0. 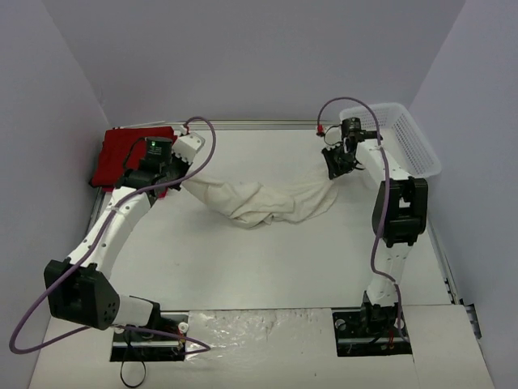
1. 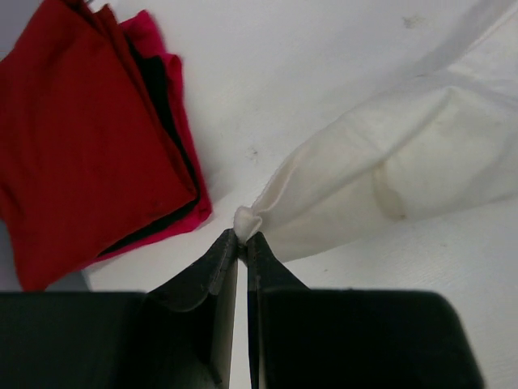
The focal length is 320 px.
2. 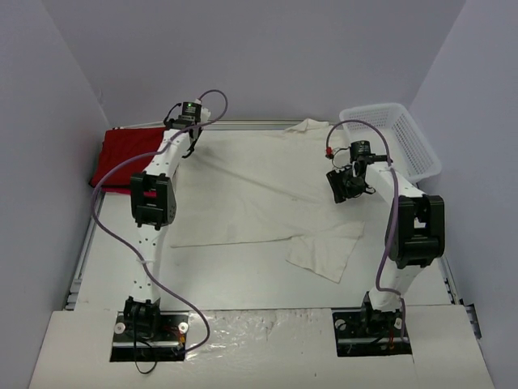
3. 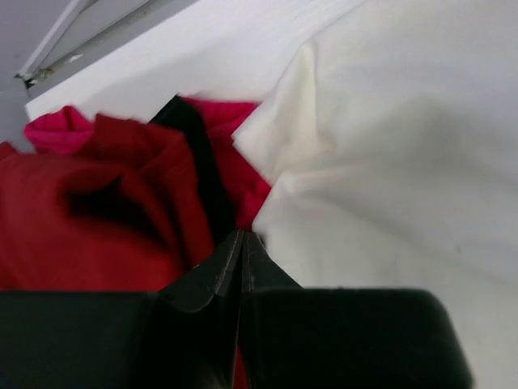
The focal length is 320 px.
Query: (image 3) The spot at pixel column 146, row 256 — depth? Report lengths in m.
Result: 0.146 m
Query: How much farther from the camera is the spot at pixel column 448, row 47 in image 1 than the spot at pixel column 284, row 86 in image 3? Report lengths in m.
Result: 0.124 m
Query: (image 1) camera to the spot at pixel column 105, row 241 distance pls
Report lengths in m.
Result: 0.323 m
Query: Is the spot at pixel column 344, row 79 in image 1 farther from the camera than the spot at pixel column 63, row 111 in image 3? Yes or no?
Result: Yes
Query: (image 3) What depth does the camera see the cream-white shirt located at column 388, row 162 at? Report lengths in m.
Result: 0.156 m
